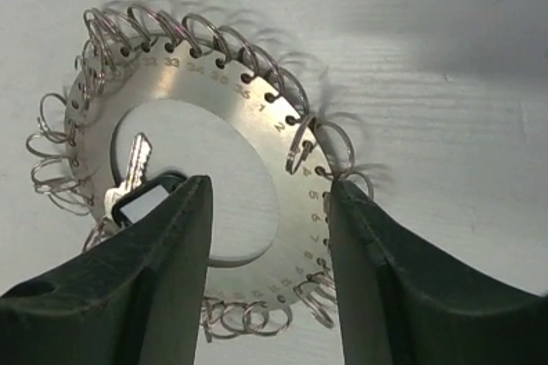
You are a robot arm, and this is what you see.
<question>If a perception system reported the small key located at (140, 150)'s side relative to the gripper in the camera view with left and right swapped by a bug, which side would it report, right or left?
A. left
B. right</question>
<answer>B</answer>
<question>The black-tagged key located at (140, 201) would end up on which side, left or right, if the picture were turned through 180°?
A. left
B. right</question>
<answer>B</answer>
